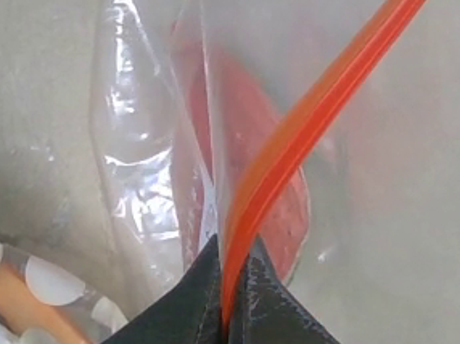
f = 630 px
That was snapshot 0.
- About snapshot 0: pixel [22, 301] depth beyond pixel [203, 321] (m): 0.198
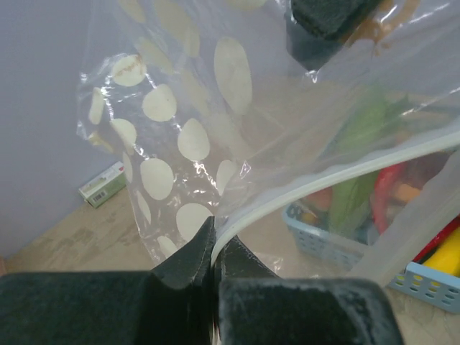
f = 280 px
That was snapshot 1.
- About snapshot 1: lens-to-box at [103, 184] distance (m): 0.604
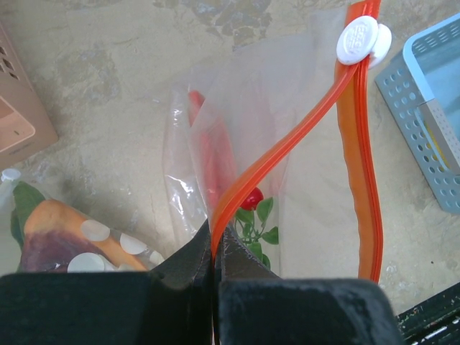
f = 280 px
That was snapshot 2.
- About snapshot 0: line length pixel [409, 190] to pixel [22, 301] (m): 0.200
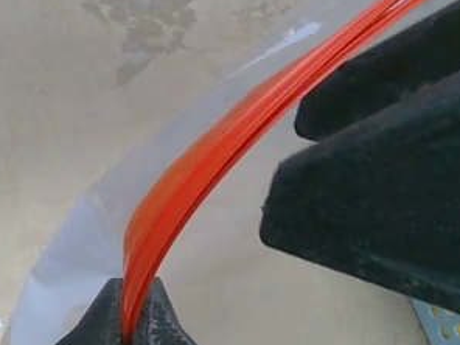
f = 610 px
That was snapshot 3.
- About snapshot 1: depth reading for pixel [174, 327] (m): 0.049
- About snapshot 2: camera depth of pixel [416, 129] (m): 0.315
